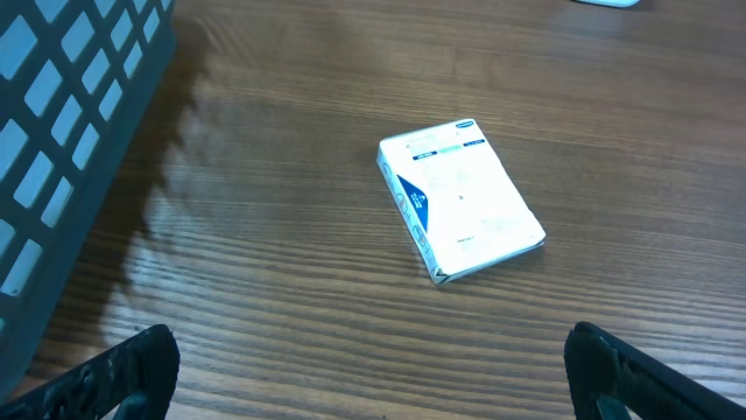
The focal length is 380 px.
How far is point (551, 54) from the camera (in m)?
0.38
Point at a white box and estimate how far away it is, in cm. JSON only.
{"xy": [472, 223], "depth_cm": 24.9}
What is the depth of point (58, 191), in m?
0.20
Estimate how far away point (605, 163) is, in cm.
31.7
